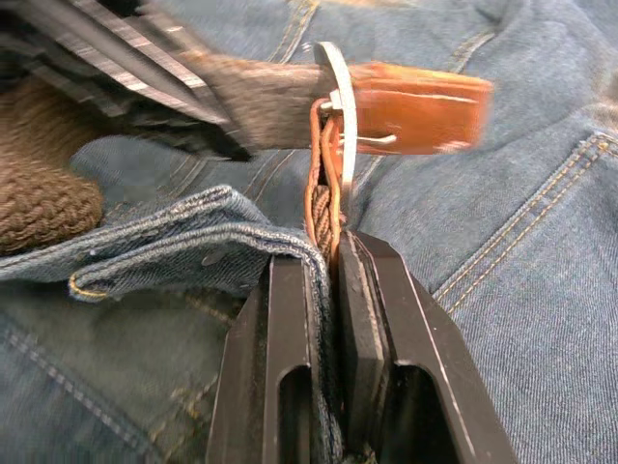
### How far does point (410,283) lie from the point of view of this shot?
The distance between the lens and point (410,283) is 2.8 in.

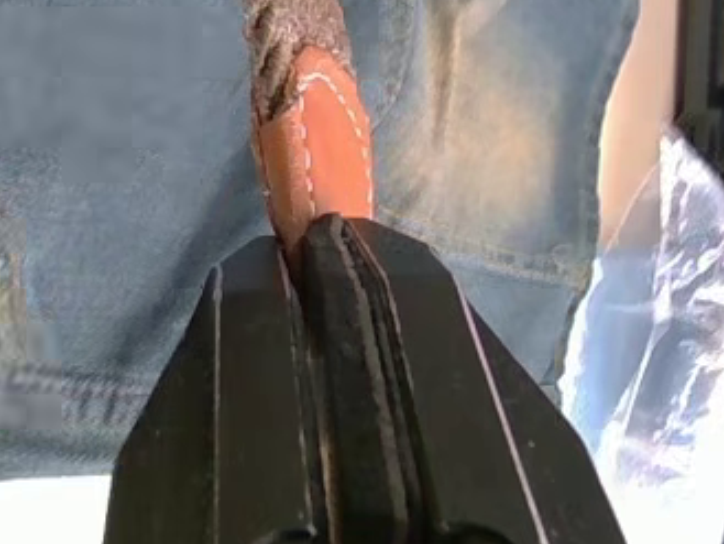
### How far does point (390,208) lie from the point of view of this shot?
The distance between the lens and point (390,208) is 13.3 in.

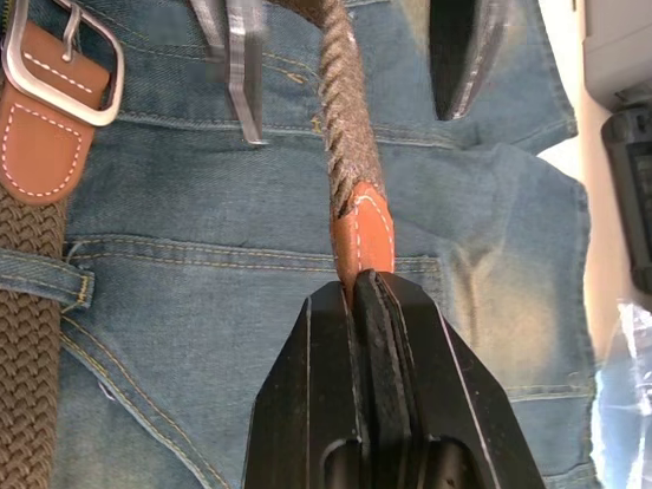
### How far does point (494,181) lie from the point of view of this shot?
The distance between the lens and point (494,181) is 13.4 in.

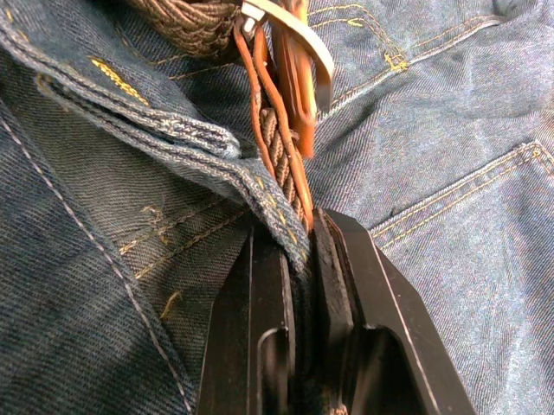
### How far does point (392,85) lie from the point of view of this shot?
The distance between the lens and point (392,85) is 5.7 in.

